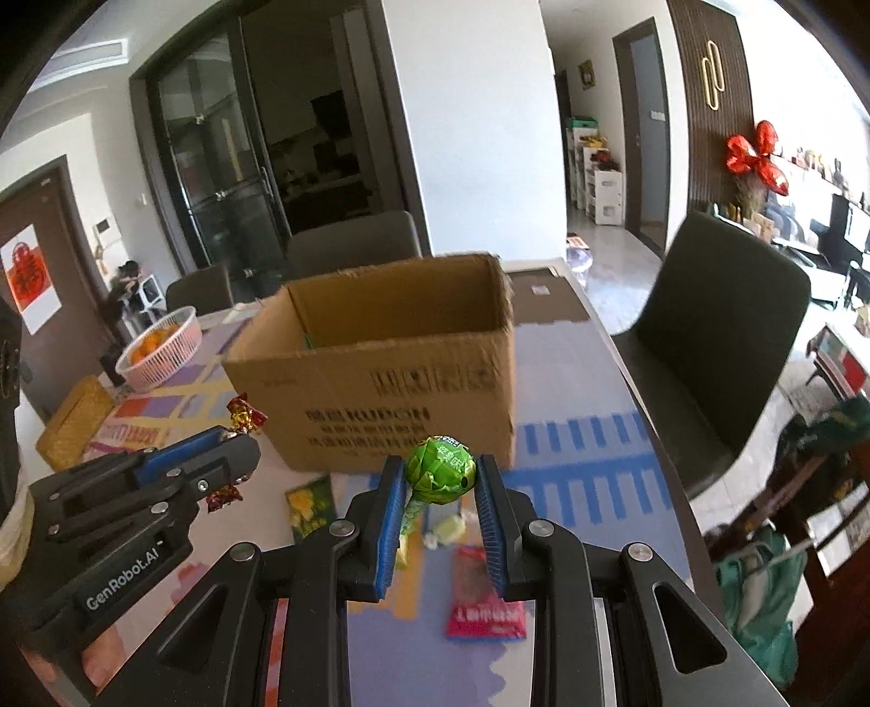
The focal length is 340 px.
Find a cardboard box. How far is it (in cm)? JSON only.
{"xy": [358, 364], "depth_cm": 21.4}
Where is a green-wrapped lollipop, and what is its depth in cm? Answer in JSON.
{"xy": [439, 470], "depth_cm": 10.6}
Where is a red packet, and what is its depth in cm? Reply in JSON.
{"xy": [478, 617], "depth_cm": 18.6}
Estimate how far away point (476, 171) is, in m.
1.148
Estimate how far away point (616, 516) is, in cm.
23.4
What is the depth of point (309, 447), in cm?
28.7
